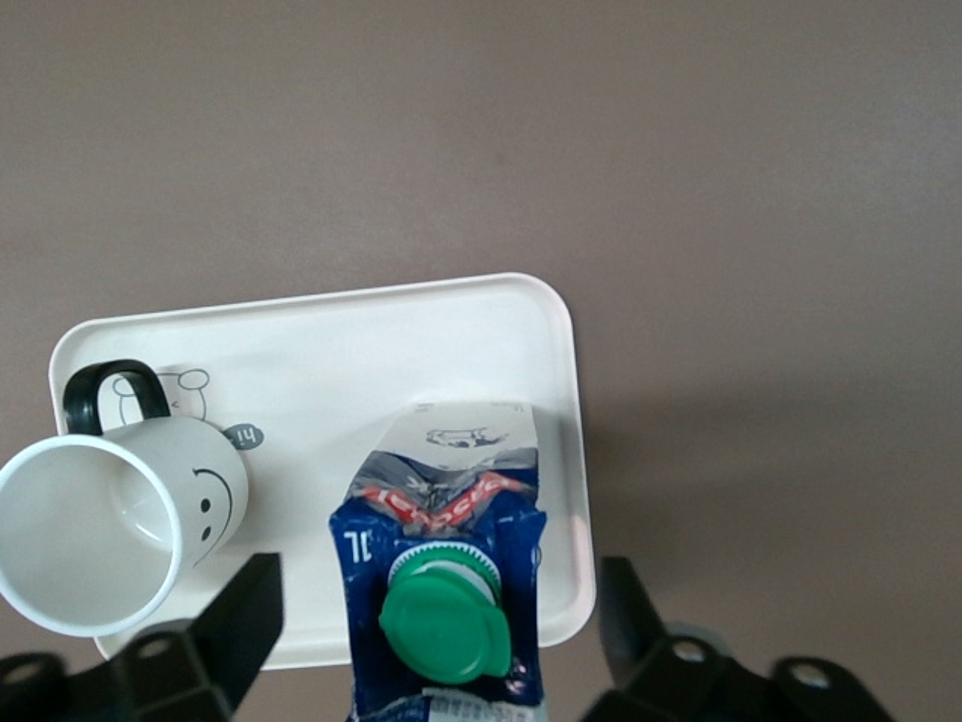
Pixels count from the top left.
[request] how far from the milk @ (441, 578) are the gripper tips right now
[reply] 1.9 cm
